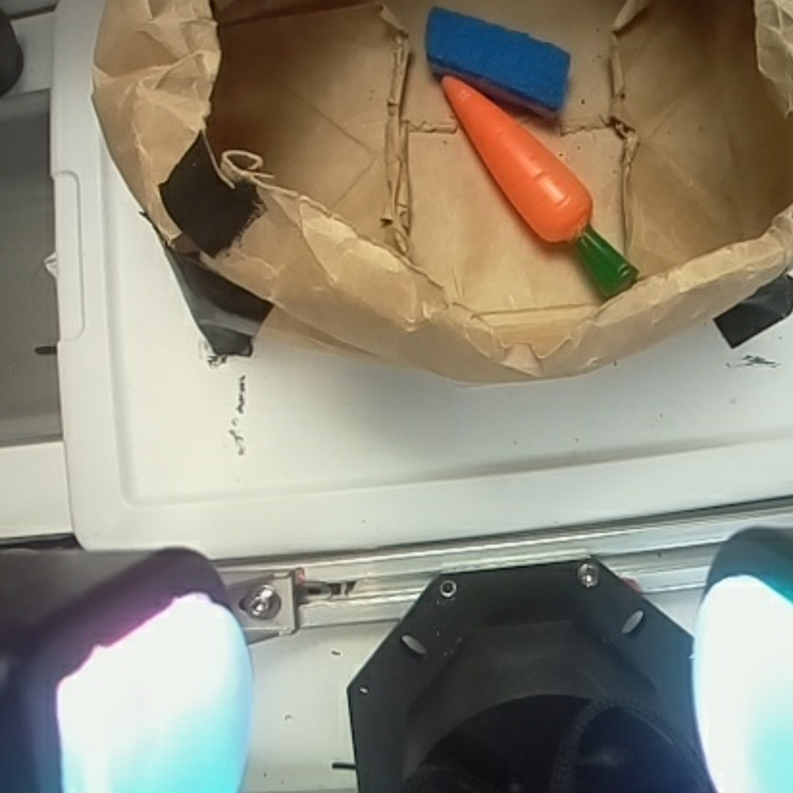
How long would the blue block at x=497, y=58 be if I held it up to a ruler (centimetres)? Somewhere around 6.7 cm.
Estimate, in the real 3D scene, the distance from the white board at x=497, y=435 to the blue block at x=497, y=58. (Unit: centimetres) My estimate is 16.9 cm.
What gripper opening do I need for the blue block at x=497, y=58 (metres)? The blue block at x=497, y=58: about 0.030 m.
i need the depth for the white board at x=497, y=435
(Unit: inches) It's roughly 11.2 in from the lens.
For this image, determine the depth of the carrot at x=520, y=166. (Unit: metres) The depth is 0.277 m.
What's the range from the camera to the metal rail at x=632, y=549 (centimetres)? 27.5 cm.
